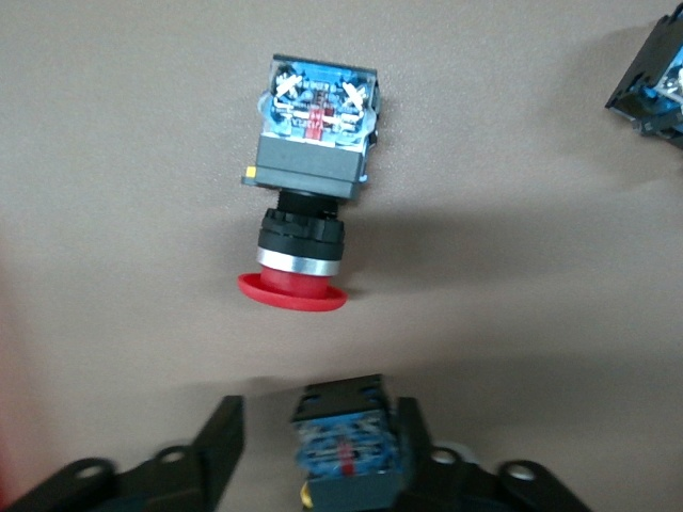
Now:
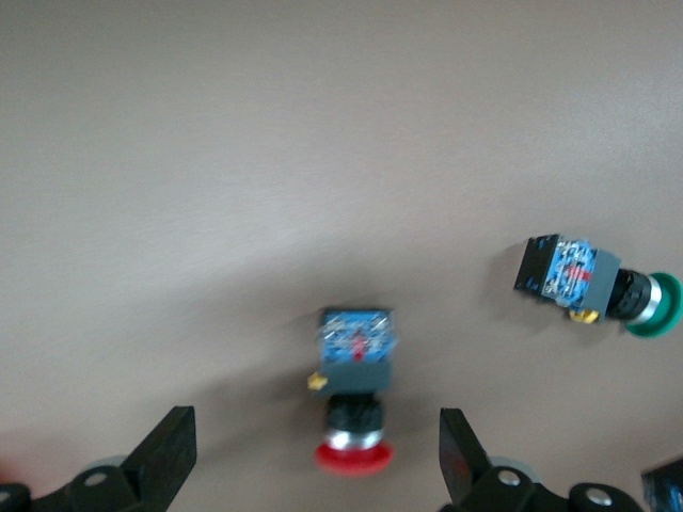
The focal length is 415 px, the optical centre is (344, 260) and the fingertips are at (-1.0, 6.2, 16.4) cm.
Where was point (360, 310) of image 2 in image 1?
[334, 68]
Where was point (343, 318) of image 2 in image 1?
[304, 72]
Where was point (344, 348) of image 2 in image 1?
[297, 119]
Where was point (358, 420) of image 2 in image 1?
[304, 240]
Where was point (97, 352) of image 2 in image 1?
out of view
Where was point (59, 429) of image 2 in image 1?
out of view
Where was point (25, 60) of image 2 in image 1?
out of view
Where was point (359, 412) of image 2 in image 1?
[308, 228]
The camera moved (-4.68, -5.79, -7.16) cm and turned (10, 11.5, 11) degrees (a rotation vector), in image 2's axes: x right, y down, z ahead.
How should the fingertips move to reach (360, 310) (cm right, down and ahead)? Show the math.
Same point in image 1: (334, 68)
Lens distortion: small
Without the rotation = (334, 68) rotated by (-10, -11.5, -11) degrees = (224, 158)
Parallax in y = 158 - 310 = -152 px
Pixels from centre = 158 - 260 = -102 px
Depth = (focal length · move down - pixels from centre · move ahead) / parallax = (415 · (-5.79) - (-102) · (-7.16)) / (-152) = (-2402.85 - 730.32) / (-152) = -3133.17 / (-152) = 20.6 cm
Right of the camera = (x - centre x) · depth / focal length = (360 - 344) · 20.6 / 415 = 0.8 cm
Down from the camera = (y - centre y) · depth / focal length = (310 - 260) · 20.6 / 415 = 2.5 cm
From the fingertips = (right, down, depth) - fingertips = (0.8, 2.5, 20.6) - (-1.0, 6.2, 16.4) = (1.8, -3.7, 4.2) cm
Would closing now pinch that exact spot? no
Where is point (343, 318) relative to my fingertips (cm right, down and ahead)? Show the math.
Same point in image 1: (304, 72)
Lens distortion: small
Without the rotation = (304, 72) rotated by (-10, -11.5, -11) degrees = (194, 165)
Parallax in y = 165 - 318 = -153 px
Pixels from centre = 165 - 260 = -95 px
Depth = (focal length · move down - pixels from centre · move ahead) / parallax = (415 · (-5.79) - (-95) · (-7.16)) / (-153) = (-2402.85 - 680.2) / (-153) = -3083.05 / (-153) = 20.2 cm
Right of the camera = (x - centre x) · depth / focal length = (343 - 344) · 20.2 / 415 = 0.0 cm
Down from the camera = (y - centre y) · depth / focal length = (318 - 260) · 20.2 / 415 = 2.8 cm
From the fingertips = (right, down, depth) - fingertips = (0.0, 2.8, 20.2) - (-1.0, 6.2, 16.4) = (1.0, -3.4, 3.8) cm
Would closing now pinch that exact spot? no
